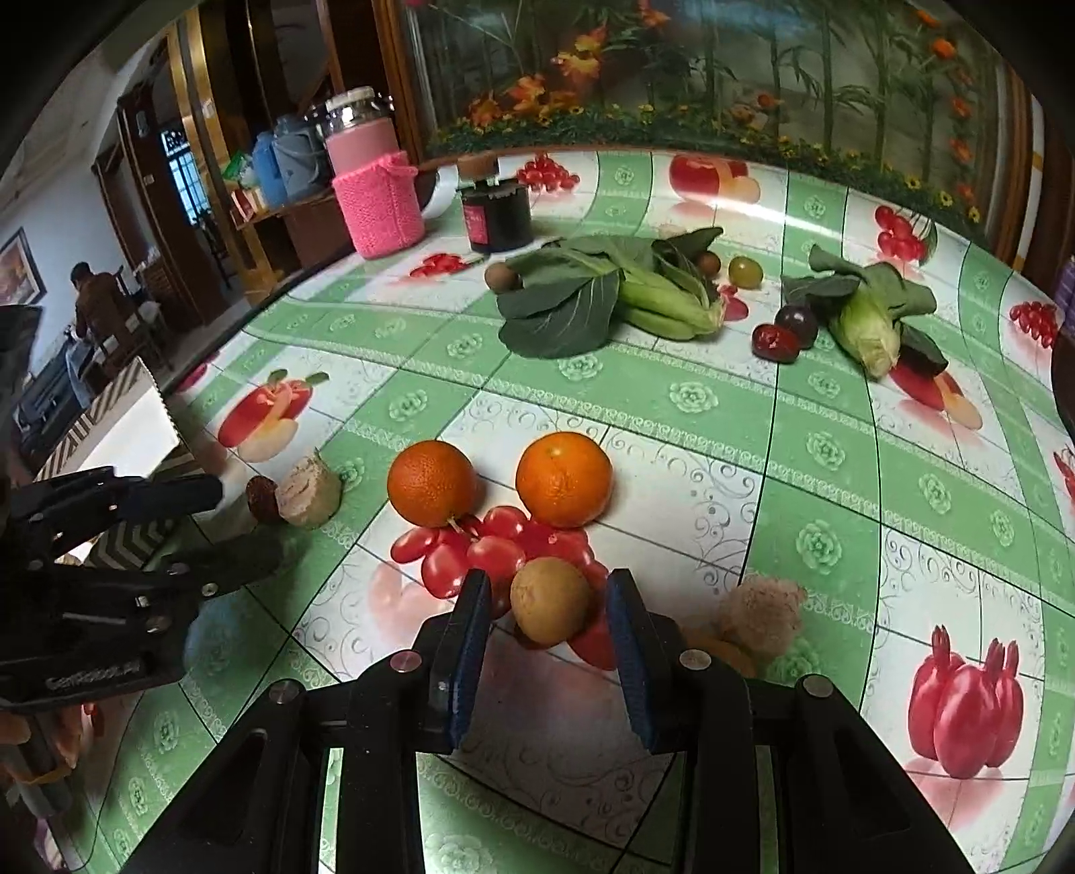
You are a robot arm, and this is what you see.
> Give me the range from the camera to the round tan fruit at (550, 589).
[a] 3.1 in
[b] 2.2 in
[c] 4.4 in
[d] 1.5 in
[c] 4.4 in
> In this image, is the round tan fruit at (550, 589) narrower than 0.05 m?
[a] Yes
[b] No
[a] Yes
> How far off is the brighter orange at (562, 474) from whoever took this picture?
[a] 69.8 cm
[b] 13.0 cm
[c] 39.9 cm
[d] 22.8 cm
[b] 13.0 cm
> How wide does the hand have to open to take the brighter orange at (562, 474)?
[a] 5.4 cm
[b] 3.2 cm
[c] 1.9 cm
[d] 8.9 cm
[b] 3.2 cm
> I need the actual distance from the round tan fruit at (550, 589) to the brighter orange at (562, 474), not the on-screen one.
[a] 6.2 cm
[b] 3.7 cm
[b] 3.7 cm
